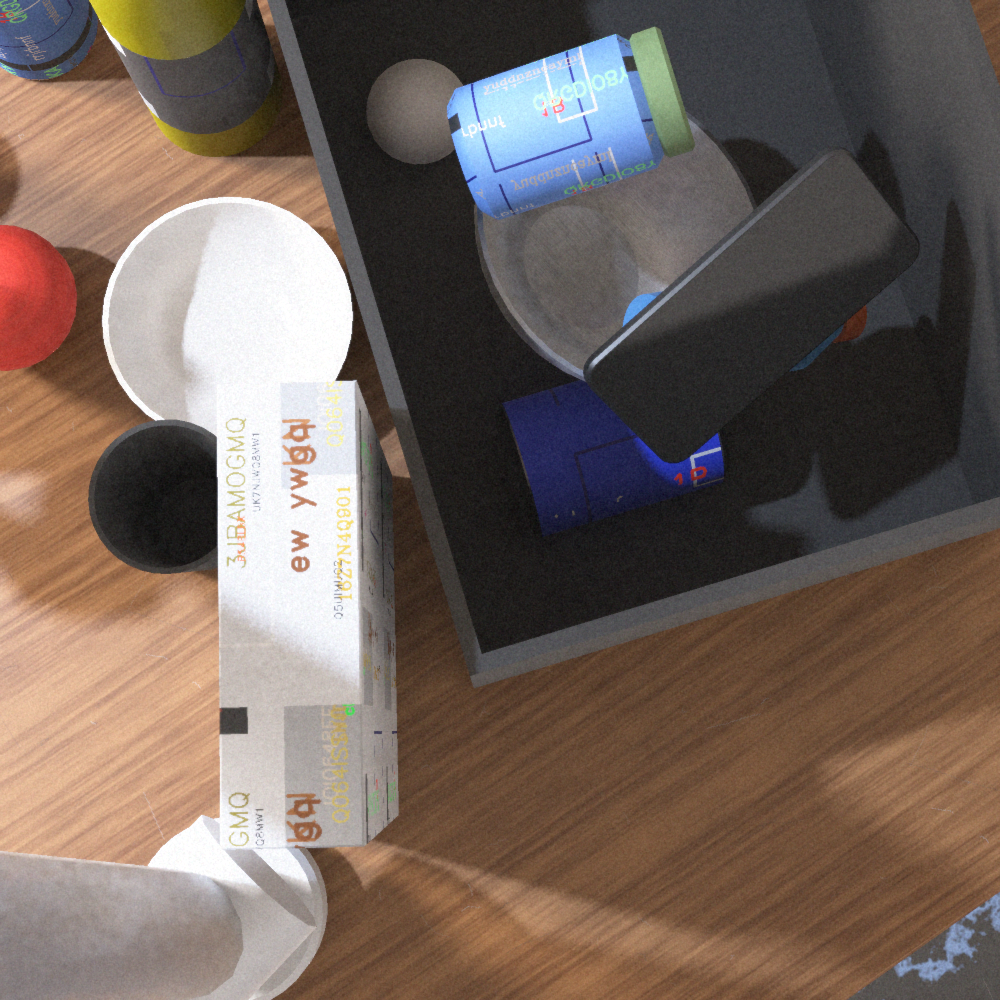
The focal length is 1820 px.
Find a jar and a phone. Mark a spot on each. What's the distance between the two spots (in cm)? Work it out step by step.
Jar: pixel (569, 123), depth ≈ 82.3 cm
Phone: pixel (753, 306), depth ≈ 84.5 cm
Gap in the image plane ≈ 11.8 cm
Depth gap = 84.5 − 82.3 = 2.2 cm
Straight-line distance = √(gap in the image plane² + depth gap²) = √(11.8² + 2.2²) = 12.0 cm
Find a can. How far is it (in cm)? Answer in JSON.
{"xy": [590, 460], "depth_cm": 93.2}
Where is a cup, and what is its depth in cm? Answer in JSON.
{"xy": [159, 497], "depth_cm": 99.3}
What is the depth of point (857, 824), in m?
0.98
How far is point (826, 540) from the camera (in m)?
1.00
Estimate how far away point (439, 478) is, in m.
1.00
